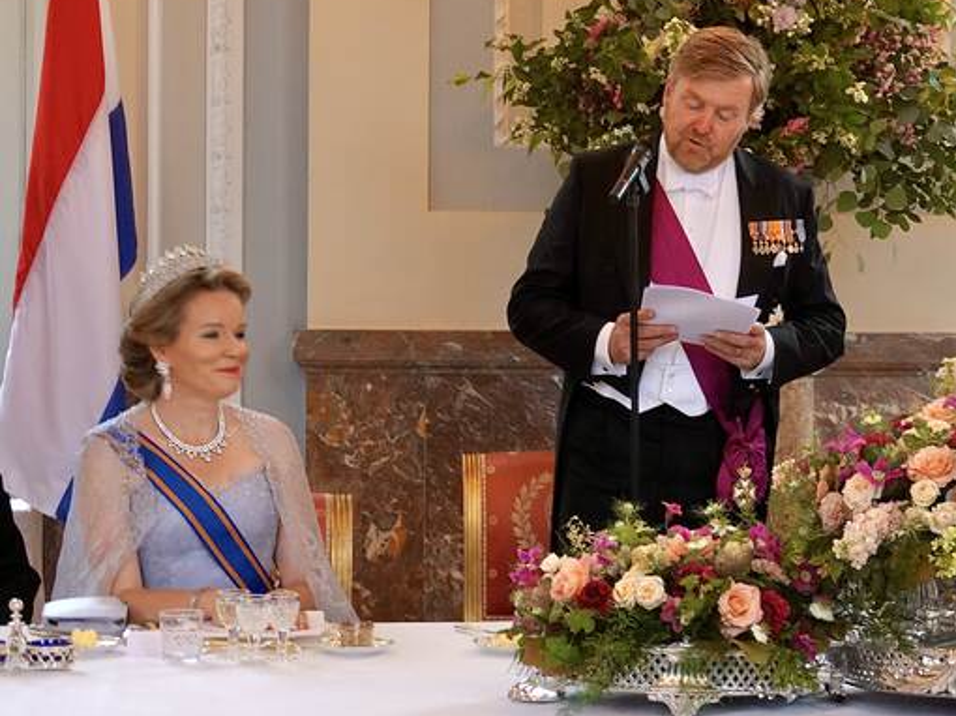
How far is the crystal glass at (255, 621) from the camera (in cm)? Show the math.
Endpoints: (253, 594), (253, 657)
Real size ~ 8.7 cm
Size in the image = 657 - 594 = 63 px
Focal length ~ 3570 px
Distance from the camera = focal length * real size / size in the image = 3570 * 8.7 / 63 = 493.0 cm
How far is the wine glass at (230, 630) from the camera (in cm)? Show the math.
Endpoints: (229, 590), (228, 658)
Real size ~ 9.6 cm
Size in the image = sqrt((229 - 228)**2 + (658 - 590)**2) = 68 px
Distance from the camera = focal length * real size / size in the image = 3570 * 9.6 / 68 = 504.0 cm
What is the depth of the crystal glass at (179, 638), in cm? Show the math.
Endpoints: (181, 608), (181, 662)
Real size ~ 7.5 cm
Size in the image = 662 - 608 = 54 px
Distance from the camera = focal length * real size / size in the image = 3570 * 7.5 / 54 = 495.8 cm
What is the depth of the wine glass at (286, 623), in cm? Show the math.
Endpoints: (283, 589), (287, 656)
Real size ~ 9.3 cm
Size in the image = sqrt((287 - 283)**2 + (656 - 589)**2) = 67 px
Distance from the camera = focal length * real size / size in the image = 3570 * 9.3 / 67 = 495.5 cm
